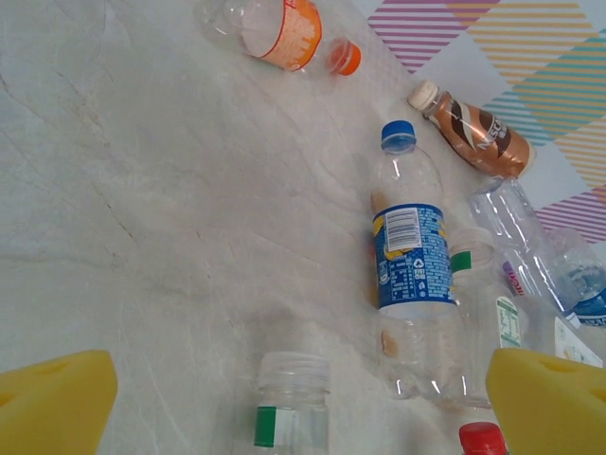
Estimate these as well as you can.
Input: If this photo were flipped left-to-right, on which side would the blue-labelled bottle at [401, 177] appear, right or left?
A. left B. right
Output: A
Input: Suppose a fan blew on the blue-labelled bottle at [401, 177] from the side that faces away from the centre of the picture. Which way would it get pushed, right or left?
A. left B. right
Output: A
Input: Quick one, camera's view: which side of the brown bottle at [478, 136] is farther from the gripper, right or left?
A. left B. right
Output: B
